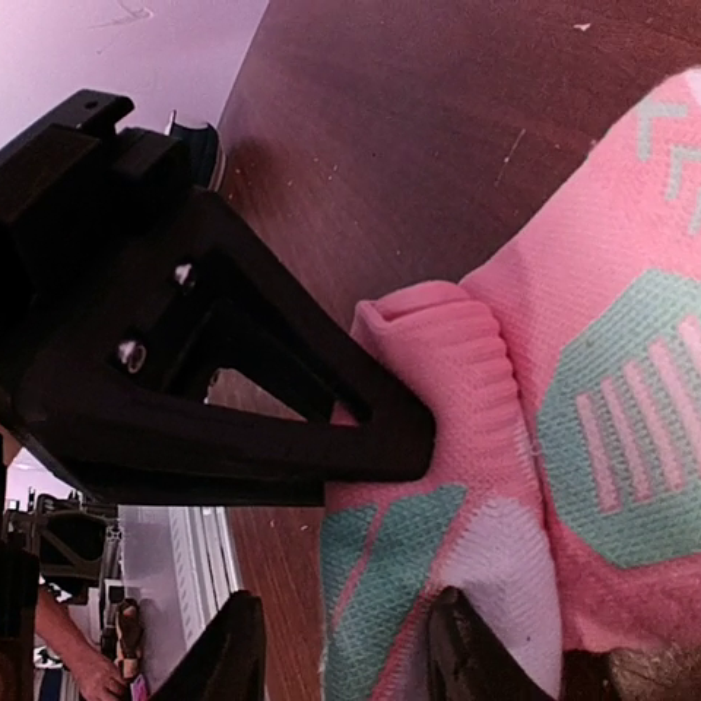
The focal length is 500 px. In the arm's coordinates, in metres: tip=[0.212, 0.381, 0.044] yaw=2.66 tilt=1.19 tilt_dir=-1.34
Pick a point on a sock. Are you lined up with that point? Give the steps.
Sock: pixel (631, 463)
Spot straight below the gripper: (346, 612)
Offset right in the picture ≈ 0.051 m
Offset up in the picture ≈ 0.024 m
Picture right, in the arm's axes = (cos(yaw), sin(yaw)) = (cos(2.66), sin(2.66)) = (-0.886, 0.463)
Picture up, in the arm's axes = (-sin(yaw), cos(yaw)) = (-0.463, -0.886)
Move = offset right × picture right + offset up × picture up = 0.051 × (-0.886, 0.463) + 0.024 × (-0.463, -0.886) = (-0.056, 0.002) m
Target = tip + move = (0.212, 0.381) + (-0.056, 0.002) = (0.156, 0.383) m
Distance to move = √((-0.056)² + 0.002²) = 0.056 m
Lined up (within 0.02 m)? 0.056 ≥ 0.02, so no
